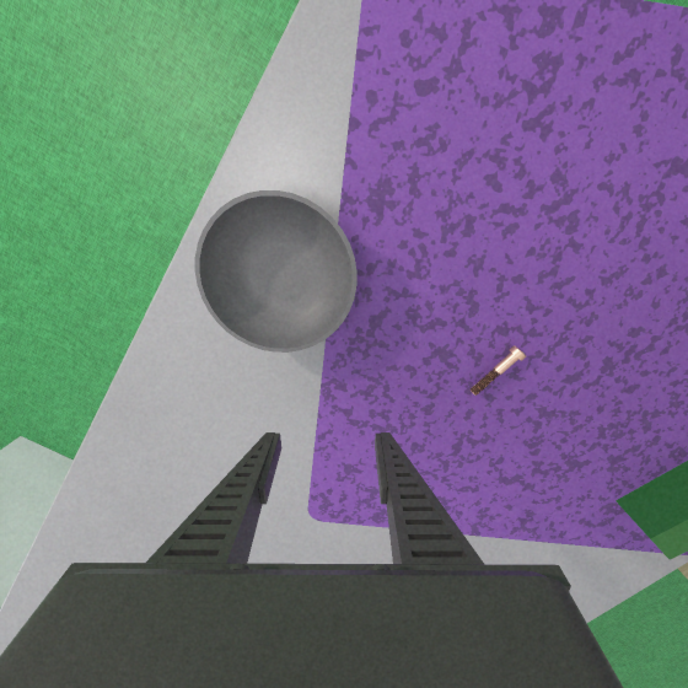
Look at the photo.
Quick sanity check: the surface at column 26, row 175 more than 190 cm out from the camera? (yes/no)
No.
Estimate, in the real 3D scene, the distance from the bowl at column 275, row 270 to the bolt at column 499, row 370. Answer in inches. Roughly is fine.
~7 in
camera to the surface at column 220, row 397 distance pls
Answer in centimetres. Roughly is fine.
Somewhere near 29 cm.
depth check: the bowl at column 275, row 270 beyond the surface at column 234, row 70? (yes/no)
No.
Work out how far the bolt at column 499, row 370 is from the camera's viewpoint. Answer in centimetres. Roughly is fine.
Depth: 26 cm.
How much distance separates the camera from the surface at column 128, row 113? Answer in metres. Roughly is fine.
I'd estimate 0.82 m.
